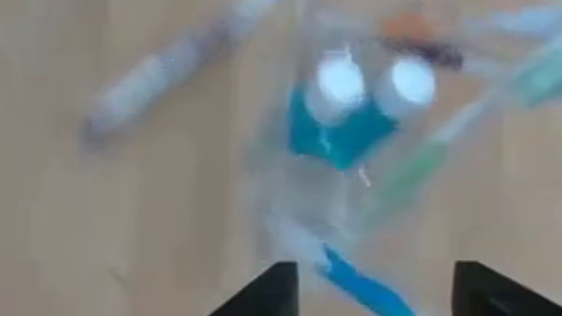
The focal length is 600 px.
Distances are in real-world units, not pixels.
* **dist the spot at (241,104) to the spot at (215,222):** 7.1 centimeters
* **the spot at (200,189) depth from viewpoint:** 32.4 centimeters
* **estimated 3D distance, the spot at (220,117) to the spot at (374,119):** 9.5 centimeters
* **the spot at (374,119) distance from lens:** 28.5 centimeters
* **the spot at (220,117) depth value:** 34.0 centimeters
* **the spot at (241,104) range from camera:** 34.6 centimeters
